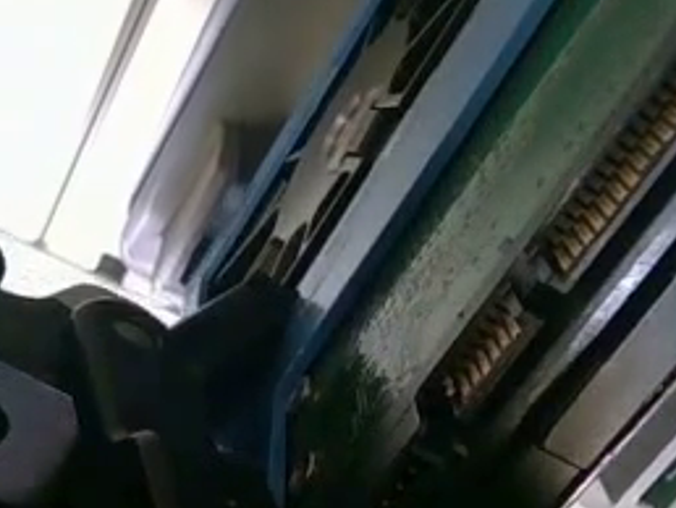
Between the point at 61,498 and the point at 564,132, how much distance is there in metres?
0.063

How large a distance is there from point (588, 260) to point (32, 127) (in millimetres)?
195

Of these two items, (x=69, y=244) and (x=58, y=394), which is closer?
(x=58, y=394)

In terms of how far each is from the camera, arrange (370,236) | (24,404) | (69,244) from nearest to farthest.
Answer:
1. (24,404)
2. (370,236)
3. (69,244)

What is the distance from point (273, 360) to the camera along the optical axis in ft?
0.466

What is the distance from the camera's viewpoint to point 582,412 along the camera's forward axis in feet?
0.346

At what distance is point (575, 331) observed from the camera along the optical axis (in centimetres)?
10.4

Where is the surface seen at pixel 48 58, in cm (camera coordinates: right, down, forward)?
(-7.1, -4.7, 26.0)

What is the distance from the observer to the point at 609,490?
28.7 cm

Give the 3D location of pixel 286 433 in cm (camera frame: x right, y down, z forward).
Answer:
(-0.6, 2.3, 12.9)

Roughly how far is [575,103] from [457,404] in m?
0.032

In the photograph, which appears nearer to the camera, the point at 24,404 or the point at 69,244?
the point at 24,404

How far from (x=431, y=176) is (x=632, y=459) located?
18.4 centimetres

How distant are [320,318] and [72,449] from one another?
0.041m

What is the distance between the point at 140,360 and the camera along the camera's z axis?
11.2 centimetres

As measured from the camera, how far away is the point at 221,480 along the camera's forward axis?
0.306 ft

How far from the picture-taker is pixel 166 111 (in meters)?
0.265

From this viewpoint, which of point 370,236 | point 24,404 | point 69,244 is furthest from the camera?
point 69,244

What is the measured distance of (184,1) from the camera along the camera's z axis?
255mm

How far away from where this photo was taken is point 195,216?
0.873 ft

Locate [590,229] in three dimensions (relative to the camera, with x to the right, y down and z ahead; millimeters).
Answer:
(24, -2, 103)

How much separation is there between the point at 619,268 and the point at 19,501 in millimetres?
64
